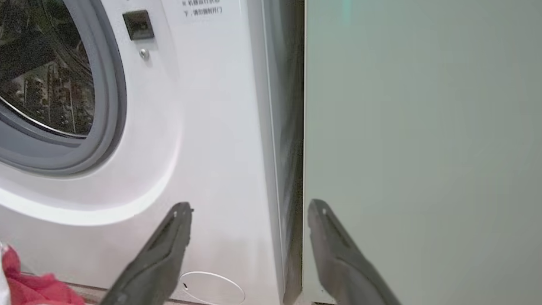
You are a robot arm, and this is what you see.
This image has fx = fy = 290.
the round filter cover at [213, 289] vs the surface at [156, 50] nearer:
the surface at [156, 50]
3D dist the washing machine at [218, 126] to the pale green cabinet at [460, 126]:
202 millimetres
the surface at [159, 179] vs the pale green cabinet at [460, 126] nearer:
the pale green cabinet at [460, 126]
